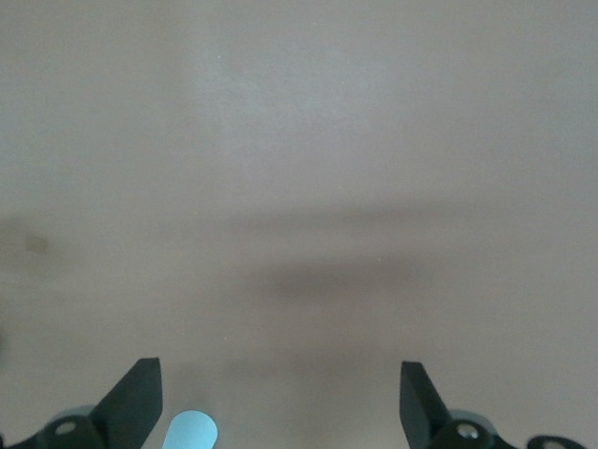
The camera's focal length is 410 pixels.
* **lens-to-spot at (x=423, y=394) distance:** 12.2cm
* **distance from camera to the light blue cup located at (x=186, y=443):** 57.4cm
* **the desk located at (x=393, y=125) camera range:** 54.6cm
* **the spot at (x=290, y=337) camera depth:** 60.7cm
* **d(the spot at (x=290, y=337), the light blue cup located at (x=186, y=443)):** 20.4cm
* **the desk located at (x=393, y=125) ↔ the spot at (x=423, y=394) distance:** 47.1cm
